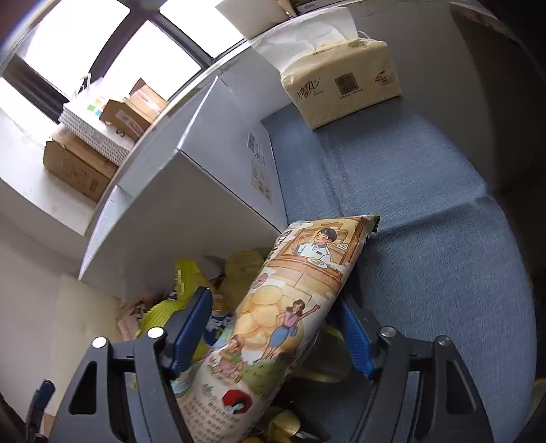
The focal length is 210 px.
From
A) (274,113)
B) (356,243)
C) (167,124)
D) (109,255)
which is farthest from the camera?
(274,113)

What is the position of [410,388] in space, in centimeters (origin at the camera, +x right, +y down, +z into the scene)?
(8.4, 9.1, 7.8)

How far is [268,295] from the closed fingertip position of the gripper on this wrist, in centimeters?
3.3

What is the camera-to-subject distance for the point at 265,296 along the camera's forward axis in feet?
0.321

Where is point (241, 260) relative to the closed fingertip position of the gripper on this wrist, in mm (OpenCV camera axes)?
(-23, -17, 35)

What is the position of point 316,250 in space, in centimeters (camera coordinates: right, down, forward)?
(2.5, 0.8, 11.0)

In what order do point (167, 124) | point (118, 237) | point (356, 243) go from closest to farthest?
1. point (356, 243)
2. point (118, 237)
3. point (167, 124)

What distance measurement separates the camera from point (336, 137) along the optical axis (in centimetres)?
20.7

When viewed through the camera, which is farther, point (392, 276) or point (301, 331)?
point (392, 276)

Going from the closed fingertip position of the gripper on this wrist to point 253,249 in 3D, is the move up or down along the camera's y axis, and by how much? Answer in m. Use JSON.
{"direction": "up", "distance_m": 0.025}

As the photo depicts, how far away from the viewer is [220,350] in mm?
81

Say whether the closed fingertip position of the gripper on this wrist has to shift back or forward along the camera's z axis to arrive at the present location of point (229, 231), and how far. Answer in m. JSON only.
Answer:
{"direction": "forward", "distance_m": 0.021}

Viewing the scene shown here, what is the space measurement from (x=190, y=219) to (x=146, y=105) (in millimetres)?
808

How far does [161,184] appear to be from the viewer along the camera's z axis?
4.23 inches

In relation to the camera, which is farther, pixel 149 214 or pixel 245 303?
pixel 149 214

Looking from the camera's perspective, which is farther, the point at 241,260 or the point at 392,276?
the point at 241,260

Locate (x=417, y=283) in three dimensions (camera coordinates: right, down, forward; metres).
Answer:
(0.094, 0.030, 0.106)

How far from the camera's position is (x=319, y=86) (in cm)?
18.0

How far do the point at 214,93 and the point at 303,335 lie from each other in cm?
21.2

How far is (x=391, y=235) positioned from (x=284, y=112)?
10.90 inches

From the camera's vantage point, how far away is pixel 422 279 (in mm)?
105

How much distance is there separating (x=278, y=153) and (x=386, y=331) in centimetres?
23.5

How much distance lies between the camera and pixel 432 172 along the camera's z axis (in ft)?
0.415

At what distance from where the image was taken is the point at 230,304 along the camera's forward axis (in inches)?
6.39

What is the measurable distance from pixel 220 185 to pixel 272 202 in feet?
0.220

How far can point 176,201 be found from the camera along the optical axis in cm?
12.0

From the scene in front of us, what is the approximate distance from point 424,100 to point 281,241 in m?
0.240
